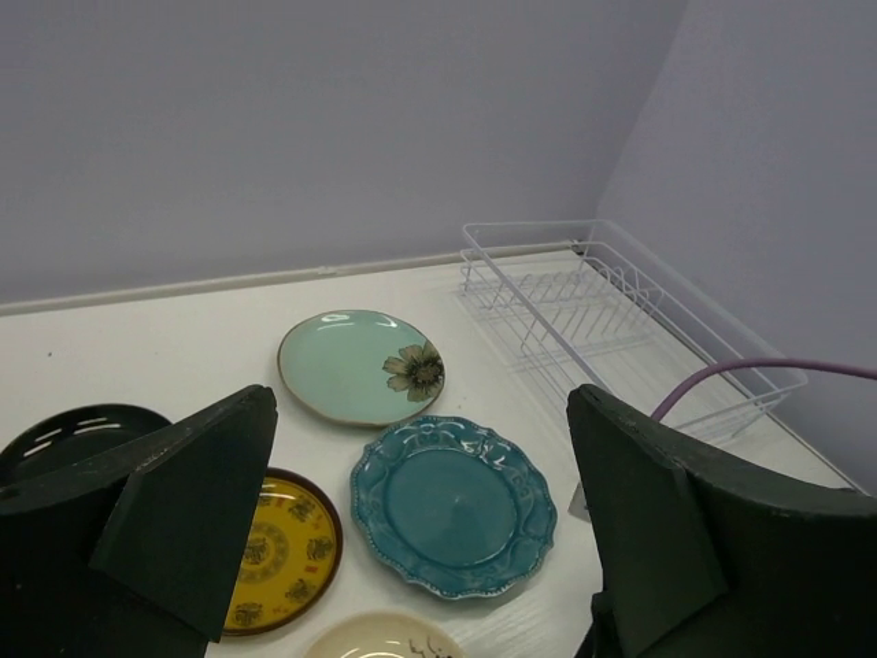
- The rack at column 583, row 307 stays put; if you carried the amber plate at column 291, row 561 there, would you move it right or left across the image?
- Right.
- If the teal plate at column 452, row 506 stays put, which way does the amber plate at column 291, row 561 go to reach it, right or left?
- Right.
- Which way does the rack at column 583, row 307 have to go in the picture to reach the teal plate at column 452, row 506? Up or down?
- Down.
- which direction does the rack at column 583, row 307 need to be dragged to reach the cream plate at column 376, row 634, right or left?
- Left.
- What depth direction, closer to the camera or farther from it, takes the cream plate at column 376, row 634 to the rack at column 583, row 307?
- Farther.
